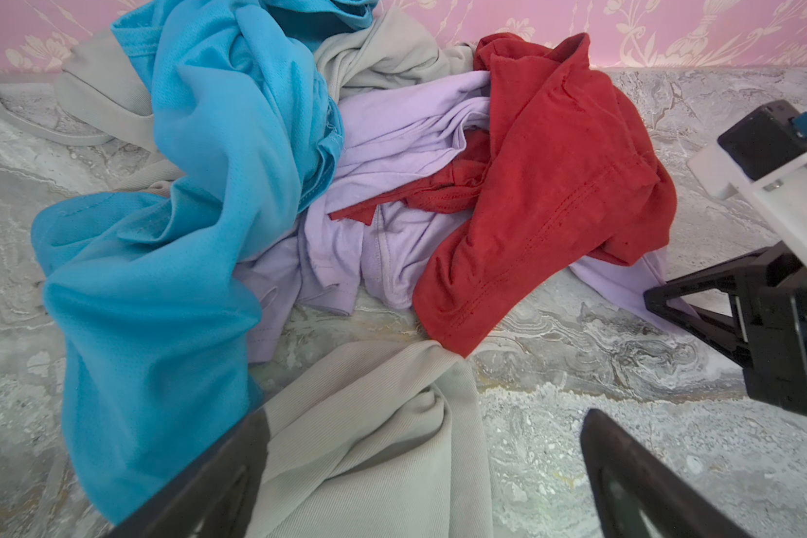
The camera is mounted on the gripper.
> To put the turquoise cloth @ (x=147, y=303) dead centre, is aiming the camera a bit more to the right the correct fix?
no
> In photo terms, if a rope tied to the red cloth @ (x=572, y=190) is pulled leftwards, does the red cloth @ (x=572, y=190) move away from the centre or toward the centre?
toward the centre
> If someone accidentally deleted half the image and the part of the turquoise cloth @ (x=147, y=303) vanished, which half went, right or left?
left
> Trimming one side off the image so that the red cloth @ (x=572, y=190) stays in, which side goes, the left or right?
left
